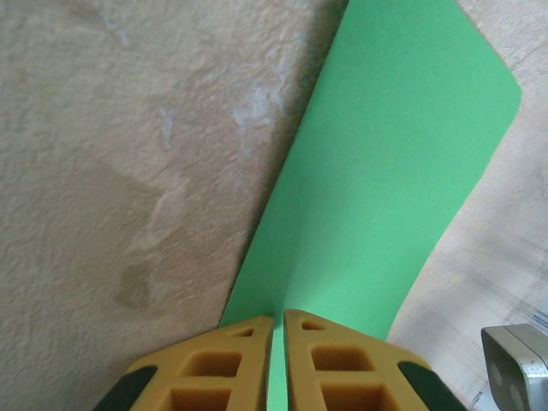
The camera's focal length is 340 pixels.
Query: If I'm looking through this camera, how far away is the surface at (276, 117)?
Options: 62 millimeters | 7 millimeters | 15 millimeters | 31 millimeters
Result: 62 millimeters
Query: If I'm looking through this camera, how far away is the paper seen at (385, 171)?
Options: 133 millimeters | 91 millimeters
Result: 91 millimeters
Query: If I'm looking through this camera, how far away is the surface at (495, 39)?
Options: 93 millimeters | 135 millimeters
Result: 93 millimeters
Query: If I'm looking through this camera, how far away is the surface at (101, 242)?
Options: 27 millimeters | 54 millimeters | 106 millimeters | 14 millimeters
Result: 54 millimeters
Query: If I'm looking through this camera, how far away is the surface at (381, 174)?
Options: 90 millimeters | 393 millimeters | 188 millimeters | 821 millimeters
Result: 90 millimeters
